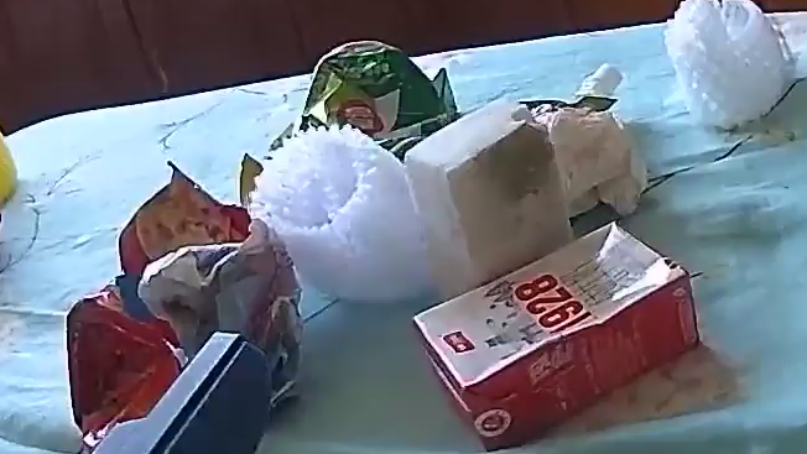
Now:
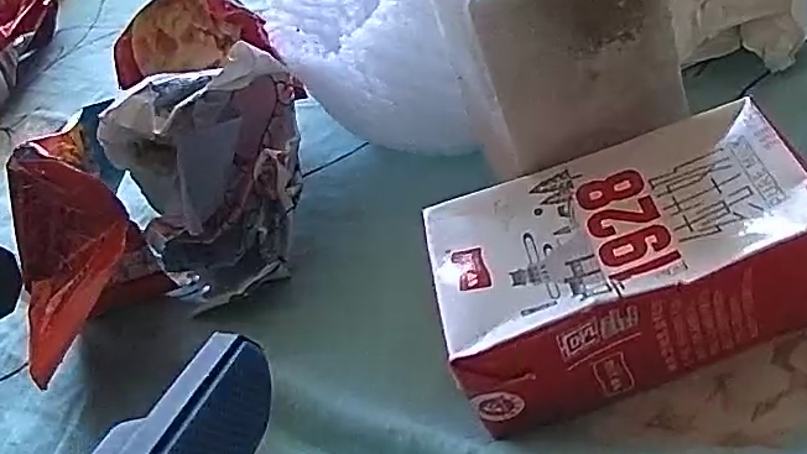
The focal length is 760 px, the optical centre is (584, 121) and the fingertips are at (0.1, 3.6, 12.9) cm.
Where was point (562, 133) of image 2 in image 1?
[500, 258]
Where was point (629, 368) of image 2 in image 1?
[570, 392]
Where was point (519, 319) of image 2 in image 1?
[501, 360]
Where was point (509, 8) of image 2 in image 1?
[470, 176]
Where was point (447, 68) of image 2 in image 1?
[416, 227]
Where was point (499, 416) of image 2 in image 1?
[494, 431]
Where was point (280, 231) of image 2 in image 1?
[294, 358]
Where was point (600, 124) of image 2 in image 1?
[522, 251]
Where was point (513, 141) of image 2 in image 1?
[472, 264]
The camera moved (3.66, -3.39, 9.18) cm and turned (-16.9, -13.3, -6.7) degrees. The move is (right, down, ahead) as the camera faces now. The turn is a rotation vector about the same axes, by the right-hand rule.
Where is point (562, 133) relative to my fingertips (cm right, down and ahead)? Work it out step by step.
Same point in image 1: (500, 258)
Lens distortion: small
Corrected for the turn = (500, 258) rotated by (16.9, 13.3, 6.7) degrees = (676, 31)
Shift in x = 676 − 562 = 114 px
Pixels from centre = 676 − 584 = 92 px
Depth = (focal length × move right − pixels from centre × move ahead) / shift = (760 × 3.66 − 92 × 9.18) / 114 = (2781.6 − 844.56) / 114 = 1937.04 / 114 = 17.0 cm
Right of the camera = (x − centre x) × depth / focal length = (562 − 584) × 17.0 / 760 = -0.5 cm
Down from the camera = (y − centre y) × depth / focal length = (133 − 121) × 17.0 / 760 = 0.3 cm
From the fingertips = (right, down, depth) − fingertips = (-0.5, 0.3, 17.0) − (0.1, 3.6, 12.9) = (-0.6, -3.3, 4.1) cm
Between the fingers? no
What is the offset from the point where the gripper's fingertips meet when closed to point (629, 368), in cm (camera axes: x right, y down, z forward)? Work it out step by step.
Same point in image 1: (570, 392)
Lens distortion: small
Corrected for the turn = (570, 392) rotated by (16.9, 13.3, 6.7) degrees = (728, 166)
Shift in y = 166 − 368 = -202 px
Pixels from centre = 166 − 121 = 45 px
Depth = (focal length × move down − pixels from centre × move ahead) / shift = (760 × (-3.39) − 45 × 9.18) / (-202) = (-2576.4 − 413.1) / (-202) = -2989.5 / (-202) = 14.8 cm
Right of the camera ≈ 0.9 cm
Down from the camera ≈ 5.0 cm
From the fingertips = (right, down, depth) − fingertips = (0.9, 5.0, 14.8) − (0.1, 3.6, 12.9) = (0.8, 1.4, 1.9) cm
Between the fingers? maybe
